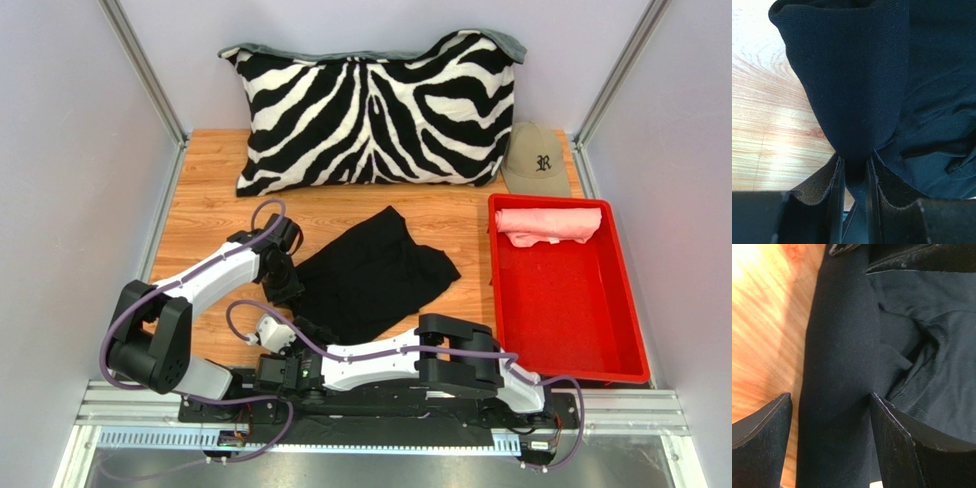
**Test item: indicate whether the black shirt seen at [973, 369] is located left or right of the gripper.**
right

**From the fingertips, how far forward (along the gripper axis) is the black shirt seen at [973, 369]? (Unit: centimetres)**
9.0 cm

